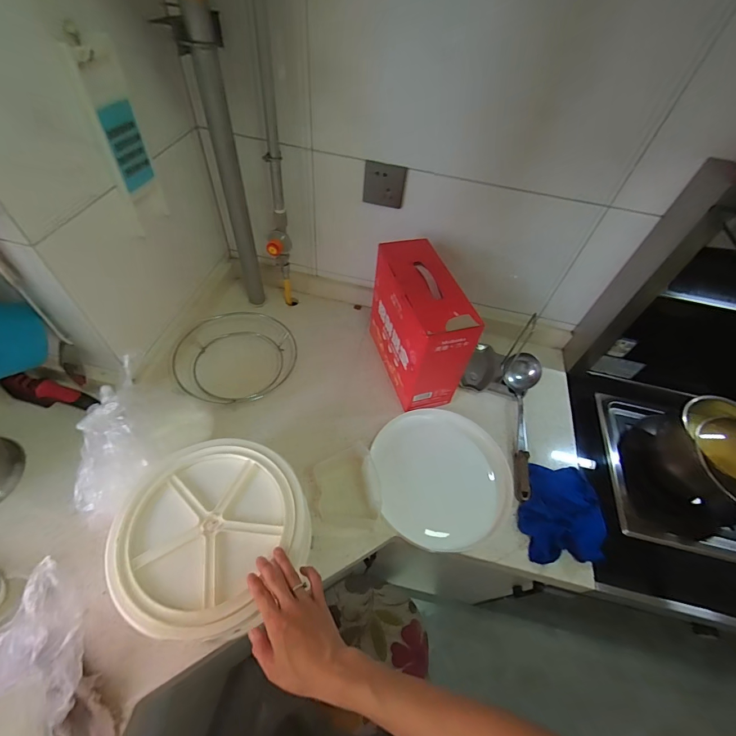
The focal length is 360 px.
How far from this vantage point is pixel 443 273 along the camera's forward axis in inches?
28.09

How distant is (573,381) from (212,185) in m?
1.004

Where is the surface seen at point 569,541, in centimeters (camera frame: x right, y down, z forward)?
(36.2, 31.1, 65.4)

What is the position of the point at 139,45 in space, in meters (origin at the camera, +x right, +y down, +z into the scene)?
(-0.404, -0.569, 0.642)

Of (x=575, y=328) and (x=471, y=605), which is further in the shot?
(x=471, y=605)

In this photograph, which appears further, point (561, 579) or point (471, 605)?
point (471, 605)

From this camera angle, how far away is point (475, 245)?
3.143 ft

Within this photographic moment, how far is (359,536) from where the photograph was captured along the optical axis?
66.4 centimetres

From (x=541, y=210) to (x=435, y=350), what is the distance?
1.457 feet

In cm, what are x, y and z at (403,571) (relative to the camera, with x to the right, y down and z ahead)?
(12.7, 73.2, 130.9)

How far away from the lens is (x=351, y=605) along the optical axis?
34.90 inches

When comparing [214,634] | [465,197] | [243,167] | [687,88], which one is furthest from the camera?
[465,197]

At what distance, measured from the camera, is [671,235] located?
67.5 centimetres

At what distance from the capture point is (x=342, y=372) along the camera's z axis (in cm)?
87.8

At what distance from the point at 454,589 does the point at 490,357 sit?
86.6cm

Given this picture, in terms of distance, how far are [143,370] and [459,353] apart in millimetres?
650

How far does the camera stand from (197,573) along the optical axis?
0.496 m

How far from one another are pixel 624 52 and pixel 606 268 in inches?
14.98

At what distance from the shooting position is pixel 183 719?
1006mm

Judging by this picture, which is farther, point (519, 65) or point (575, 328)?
point (575, 328)

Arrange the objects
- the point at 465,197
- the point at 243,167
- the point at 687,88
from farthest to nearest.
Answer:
the point at 465,197 → the point at 243,167 → the point at 687,88

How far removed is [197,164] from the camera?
2.722 feet

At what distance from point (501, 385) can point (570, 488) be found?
0.264 m
